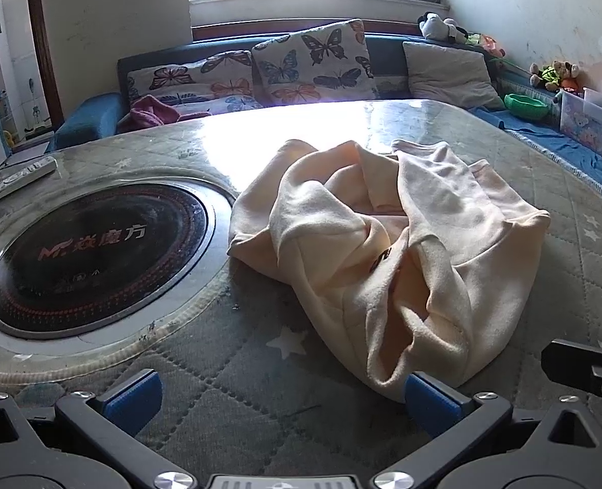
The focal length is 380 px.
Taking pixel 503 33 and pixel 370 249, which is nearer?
pixel 370 249

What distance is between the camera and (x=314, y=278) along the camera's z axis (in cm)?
20.3

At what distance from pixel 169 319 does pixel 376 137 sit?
0.37 metres

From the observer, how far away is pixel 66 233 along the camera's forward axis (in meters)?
0.32

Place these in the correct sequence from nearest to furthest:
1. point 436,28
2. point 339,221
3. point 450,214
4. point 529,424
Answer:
point 529,424 → point 339,221 → point 450,214 → point 436,28

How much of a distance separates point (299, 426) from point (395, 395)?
0.05m

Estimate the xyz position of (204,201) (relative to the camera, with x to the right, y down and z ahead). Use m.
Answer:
(-0.091, -0.042, 0.350)

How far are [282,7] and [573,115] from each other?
190.9 cm

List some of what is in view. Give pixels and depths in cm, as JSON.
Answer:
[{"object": "garment", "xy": [389, 249], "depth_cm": 22.1}, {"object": "table", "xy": [231, 382], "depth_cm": 18.5}, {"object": "round black hotplate", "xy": [98, 254], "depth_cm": 28.9}]

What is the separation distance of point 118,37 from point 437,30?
180.3cm

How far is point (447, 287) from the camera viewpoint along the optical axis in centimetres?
17.7

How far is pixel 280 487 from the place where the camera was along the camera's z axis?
0.187 feet

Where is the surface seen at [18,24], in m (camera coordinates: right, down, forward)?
(-2.747, -2.324, 2.485)

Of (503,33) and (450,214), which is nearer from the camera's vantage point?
(450,214)

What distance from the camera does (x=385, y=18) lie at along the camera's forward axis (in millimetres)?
2421

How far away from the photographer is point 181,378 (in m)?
0.19

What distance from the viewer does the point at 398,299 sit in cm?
18.4

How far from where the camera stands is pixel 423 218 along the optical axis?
227 millimetres
